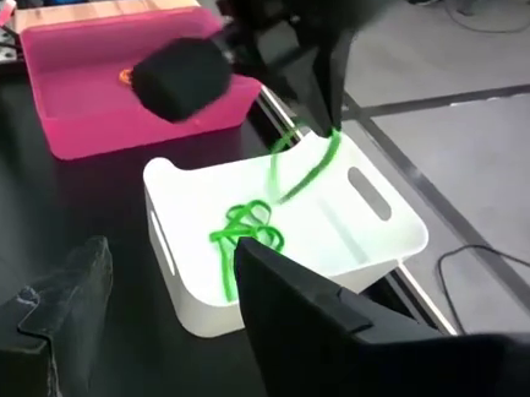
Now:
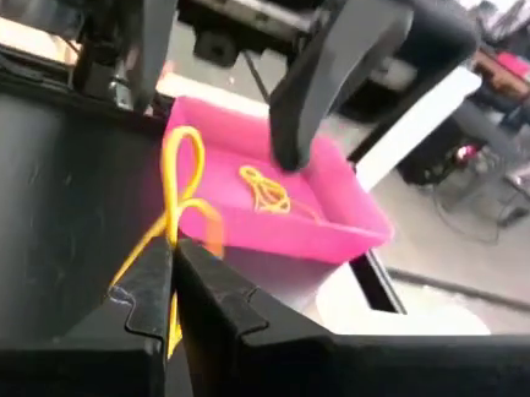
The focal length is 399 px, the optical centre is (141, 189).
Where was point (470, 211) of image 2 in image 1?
[494, 3]
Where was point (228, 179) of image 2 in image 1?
[112, 89]
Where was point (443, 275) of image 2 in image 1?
[471, 84]
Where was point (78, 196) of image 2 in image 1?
out of view
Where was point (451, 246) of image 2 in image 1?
[475, 51]
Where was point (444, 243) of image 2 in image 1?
[467, 50]
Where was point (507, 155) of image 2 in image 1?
out of view
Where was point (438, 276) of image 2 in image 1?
[465, 88]
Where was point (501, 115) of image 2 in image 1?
out of view
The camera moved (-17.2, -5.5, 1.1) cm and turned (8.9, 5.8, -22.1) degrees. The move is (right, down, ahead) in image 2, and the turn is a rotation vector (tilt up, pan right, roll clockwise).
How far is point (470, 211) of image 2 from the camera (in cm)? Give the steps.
In image 1: (494, 3)
Lens distortion: too large to triangulate
Depth by eye ~ 288.7 cm
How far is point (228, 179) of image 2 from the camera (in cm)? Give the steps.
In image 1: (112, 89)
Lens distortion: small
Without the rotation = (112, 89) rotated by (-8.9, -5.8, 22.1) degrees = (101, 140)
Shift in x = 101 - 228 = -127 px
Pixels from centre = 101 - 141 = -40 px
Depth = (focal length * move right - pixels from centre * move ahead) / shift = (399 * (-17.2) - (-40) * 1.1) / (-127) = (-6862.8 - (-44)) / (-127) = -6818.8 / (-127) = 53.7 cm
